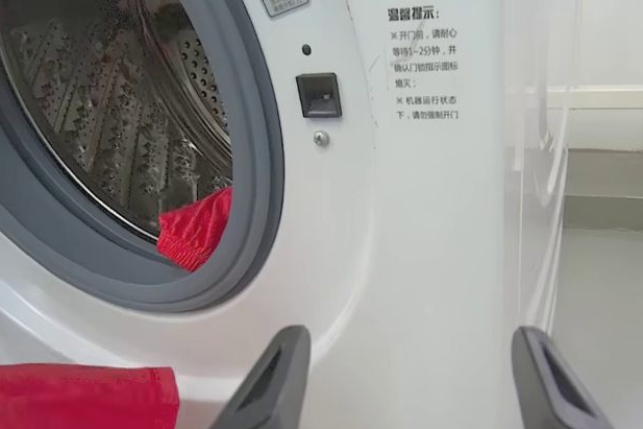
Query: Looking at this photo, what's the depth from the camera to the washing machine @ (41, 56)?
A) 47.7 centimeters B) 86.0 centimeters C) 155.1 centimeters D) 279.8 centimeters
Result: A
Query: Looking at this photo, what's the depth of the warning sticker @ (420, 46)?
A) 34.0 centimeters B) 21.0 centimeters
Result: B
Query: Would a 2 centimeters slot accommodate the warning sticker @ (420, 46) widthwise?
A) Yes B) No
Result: B
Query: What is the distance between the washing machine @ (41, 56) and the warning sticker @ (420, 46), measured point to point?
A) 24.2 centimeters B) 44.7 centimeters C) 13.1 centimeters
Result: B
